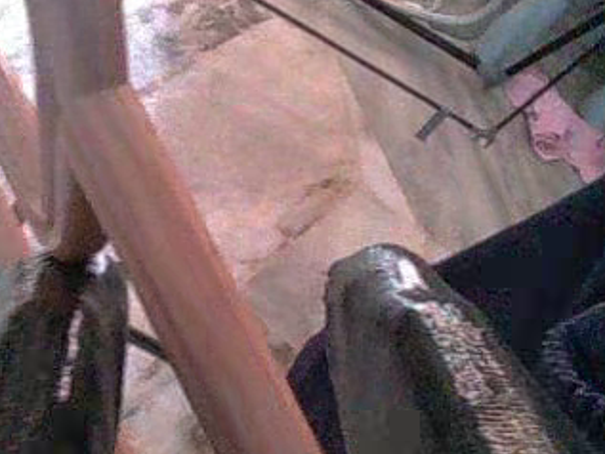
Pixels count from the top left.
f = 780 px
Q1. At what distance from the camera does pixel (357, 180) appear, in centimeters?
A1. I'd estimate 115.9 centimetres.

Q2. Estimate the real-world distance between pixel (182, 2) and pixel (33, 380). Measure in centimeters.
A2. About 117.6 centimetres.

Q3. Depth reading at pixel (392, 100), in centimeters?
A3. Roughly 128.3 centimetres.

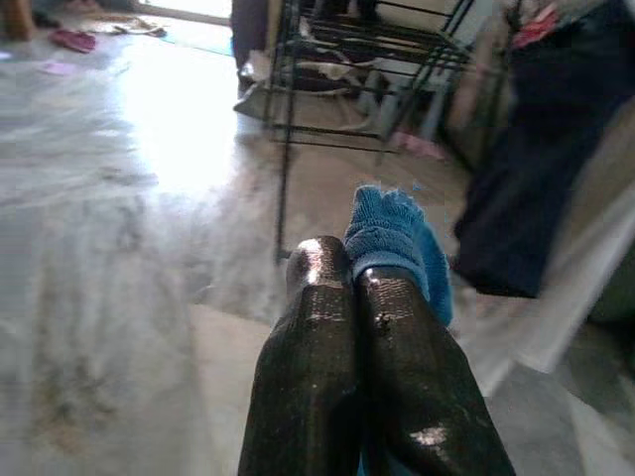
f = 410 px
Q4. At what distance from the camera does pixel (605, 127) appear, in centimeters?
A4. I'd estimate 44.8 centimetres.

Q5. Estimate the real-world distance between pixel (605, 127) and pixel (78, 389). Measure in centimeters.
A5. About 96.0 centimetres.

Q6. Depth reading at pixel (16, 299), in centimeters?
A6. Roughly 88.7 centimetres.

